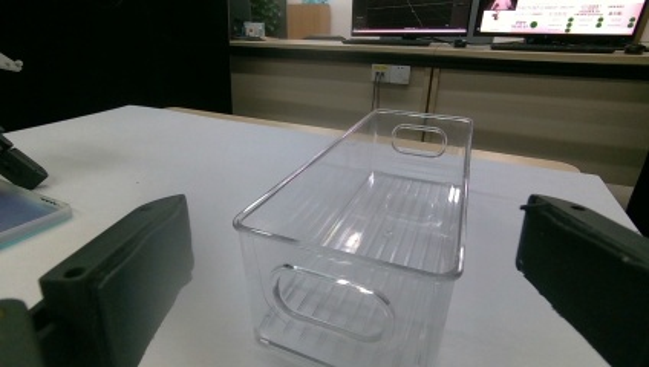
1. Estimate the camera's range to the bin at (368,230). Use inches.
The depth is 10.9 in.
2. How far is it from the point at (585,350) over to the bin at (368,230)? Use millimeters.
Roughly 153 mm.
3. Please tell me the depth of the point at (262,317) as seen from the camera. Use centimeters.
Depth: 17.3 cm.
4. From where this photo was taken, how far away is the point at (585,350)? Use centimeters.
Close to 17.5 cm.
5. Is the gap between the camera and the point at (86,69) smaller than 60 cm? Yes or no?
No.
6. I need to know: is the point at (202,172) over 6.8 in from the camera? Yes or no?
Yes.
